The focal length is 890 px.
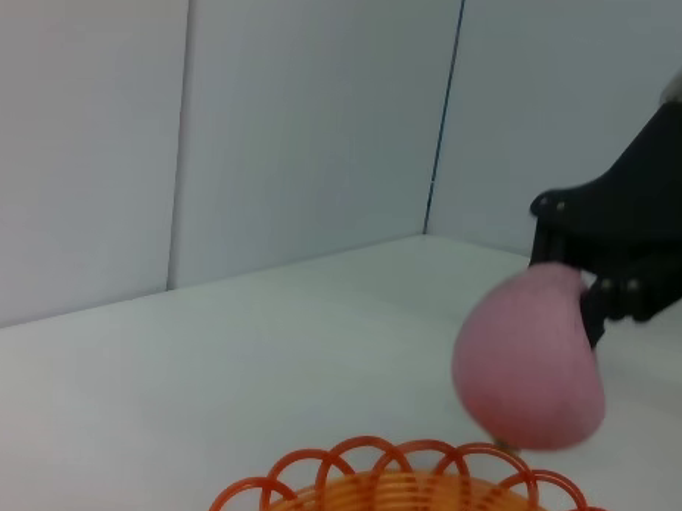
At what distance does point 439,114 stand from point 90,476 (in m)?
0.586

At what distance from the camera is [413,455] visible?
0.433 metres

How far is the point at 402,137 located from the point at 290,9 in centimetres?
21.1

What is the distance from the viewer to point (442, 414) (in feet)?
1.608

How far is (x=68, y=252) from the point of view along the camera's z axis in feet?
1.816

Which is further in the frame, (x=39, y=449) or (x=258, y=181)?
(x=258, y=181)

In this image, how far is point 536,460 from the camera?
450 mm

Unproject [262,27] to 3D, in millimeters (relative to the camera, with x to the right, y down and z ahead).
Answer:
(-55, -161, 638)

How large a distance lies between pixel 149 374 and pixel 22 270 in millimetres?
109

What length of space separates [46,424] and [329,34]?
0.400m

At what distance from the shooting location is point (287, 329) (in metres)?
0.591

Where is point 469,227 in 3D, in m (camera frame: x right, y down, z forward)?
(0.128, -0.028, 0.902)

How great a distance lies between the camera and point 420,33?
81.1cm

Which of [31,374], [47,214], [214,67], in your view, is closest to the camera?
[31,374]

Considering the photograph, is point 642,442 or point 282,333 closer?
point 642,442

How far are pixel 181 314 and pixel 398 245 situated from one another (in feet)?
1.054

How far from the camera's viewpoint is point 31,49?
49.3 centimetres

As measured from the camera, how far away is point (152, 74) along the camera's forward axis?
1.862 feet

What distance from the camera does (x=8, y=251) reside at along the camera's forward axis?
0.518m

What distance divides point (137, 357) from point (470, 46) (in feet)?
1.638

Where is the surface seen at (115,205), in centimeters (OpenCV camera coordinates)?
(-14.5, -3.2, 57.4)

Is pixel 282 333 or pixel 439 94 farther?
pixel 439 94

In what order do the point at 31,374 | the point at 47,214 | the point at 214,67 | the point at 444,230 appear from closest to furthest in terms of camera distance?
the point at 31,374 < the point at 47,214 < the point at 214,67 < the point at 444,230
